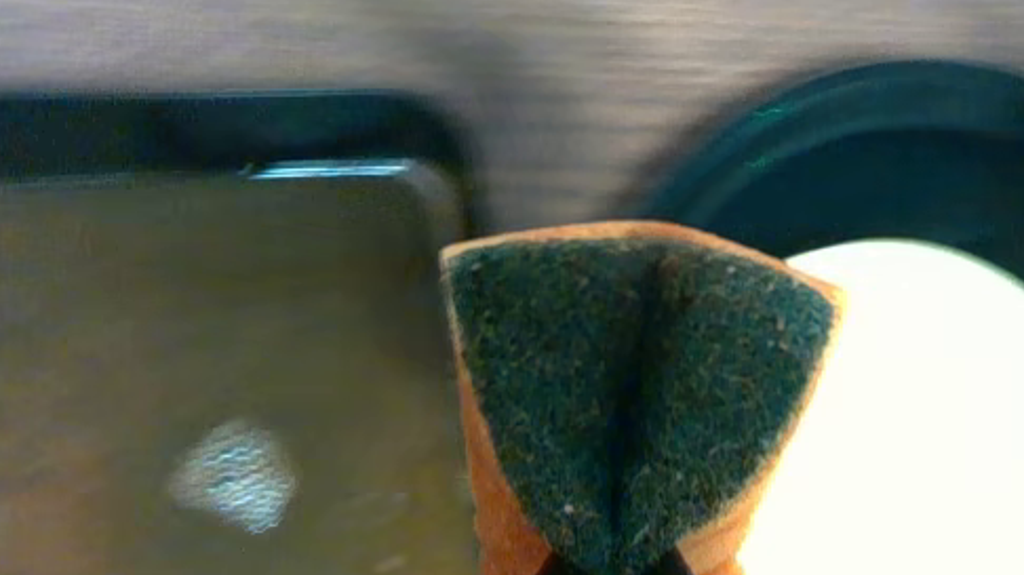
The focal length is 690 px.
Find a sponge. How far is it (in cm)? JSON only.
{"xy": [641, 333], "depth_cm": 8.7}
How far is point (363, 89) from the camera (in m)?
0.239
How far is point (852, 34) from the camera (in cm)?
29.6
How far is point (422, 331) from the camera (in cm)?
22.7
